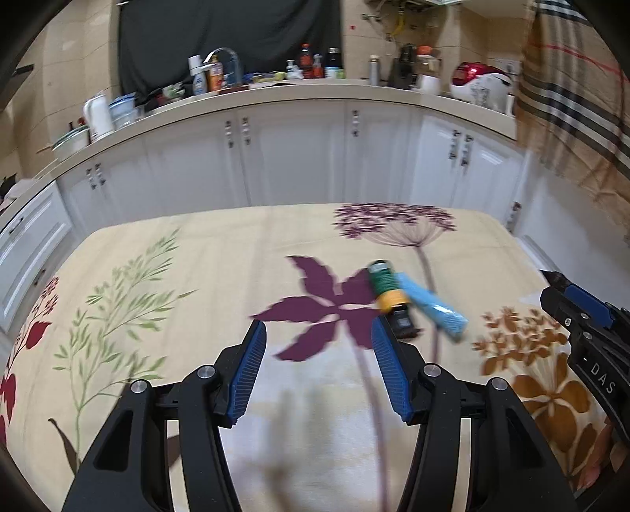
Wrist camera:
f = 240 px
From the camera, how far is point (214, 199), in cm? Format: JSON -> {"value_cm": 100}
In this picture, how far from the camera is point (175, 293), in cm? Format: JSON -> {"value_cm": 21}
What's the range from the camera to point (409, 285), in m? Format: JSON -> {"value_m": 0.21}
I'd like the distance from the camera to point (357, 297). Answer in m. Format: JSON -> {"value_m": 0.21}
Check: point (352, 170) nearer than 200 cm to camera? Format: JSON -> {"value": true}
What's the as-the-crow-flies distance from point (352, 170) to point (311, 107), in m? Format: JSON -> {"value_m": 0.35}
